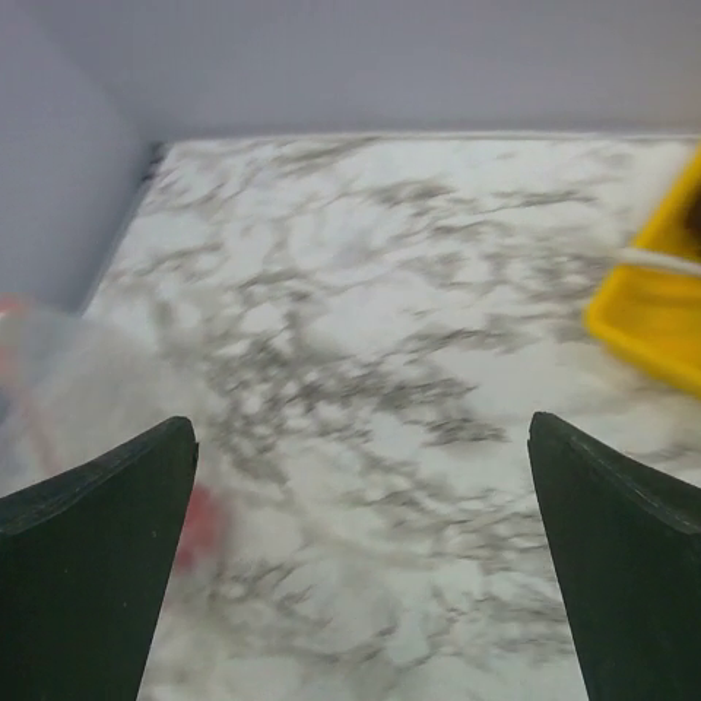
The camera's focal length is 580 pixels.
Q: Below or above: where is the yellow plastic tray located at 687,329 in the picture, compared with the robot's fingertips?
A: above
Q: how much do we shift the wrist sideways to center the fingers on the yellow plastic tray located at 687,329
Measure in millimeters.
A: 258 millimeters to the right
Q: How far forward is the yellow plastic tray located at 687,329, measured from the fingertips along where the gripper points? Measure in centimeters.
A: 23.5 centimeters
